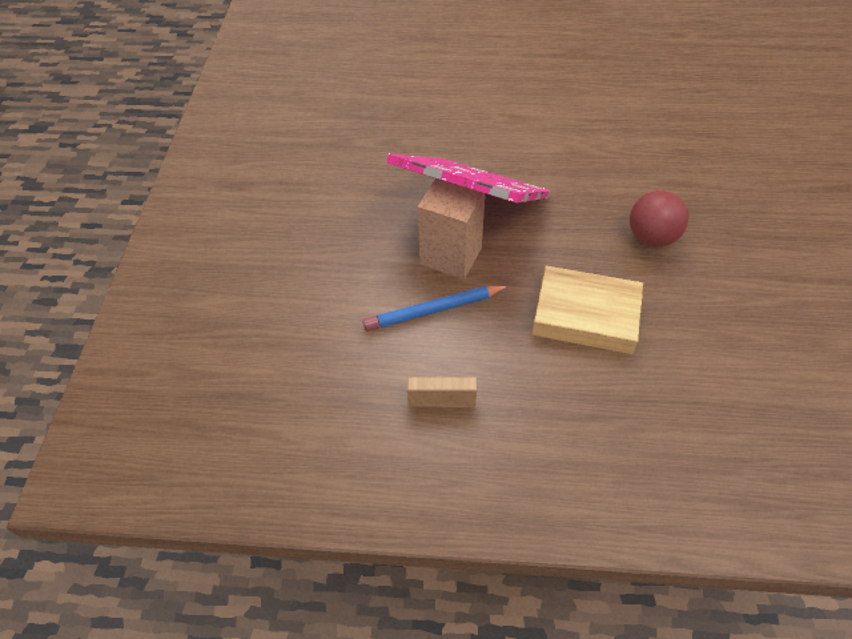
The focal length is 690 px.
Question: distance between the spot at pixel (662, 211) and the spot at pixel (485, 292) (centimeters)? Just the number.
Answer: 18.9

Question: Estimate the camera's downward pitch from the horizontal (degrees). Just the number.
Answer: 55

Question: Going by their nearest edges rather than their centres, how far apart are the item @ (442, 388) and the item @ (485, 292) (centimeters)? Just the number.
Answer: 7.5

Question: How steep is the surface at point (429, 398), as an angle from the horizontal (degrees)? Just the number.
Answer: 90

